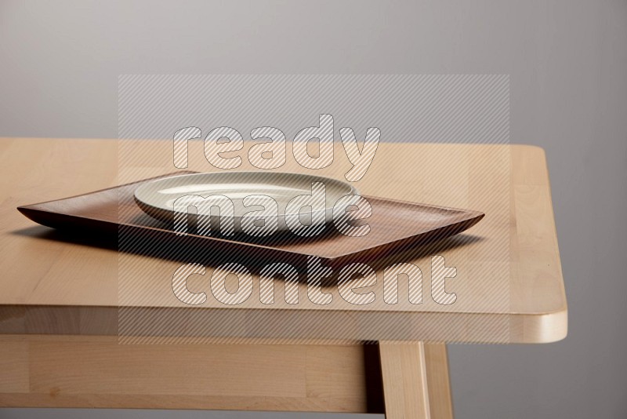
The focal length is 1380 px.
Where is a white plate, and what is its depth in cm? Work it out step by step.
Location: (241, 189)
Endpoints: (135, 192), (357, 194)
Size in pixels = sqrt((357 - 135)^2 + (194 - 192)^2) = 222 px
Physical size: about 21.7 cm
Depth = focal length * physical size / size in pixels = 1380 * 21.7 / 222 = 134.9 cm
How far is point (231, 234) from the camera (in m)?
1.21
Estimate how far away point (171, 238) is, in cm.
120.8
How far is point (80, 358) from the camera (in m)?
1.18
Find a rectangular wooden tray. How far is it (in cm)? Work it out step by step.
Location: (275, 247)
Endpoints: (21, 209), (476, 222)
Size in pixels = sqrt((476 - 21)^2 + (222 - 209)^2) = 455 px
Physical size: about 40.7 cm
Depth = focal length * physical size / size in pixels = 1380 * 40.7 / 455 = 123.4 cm
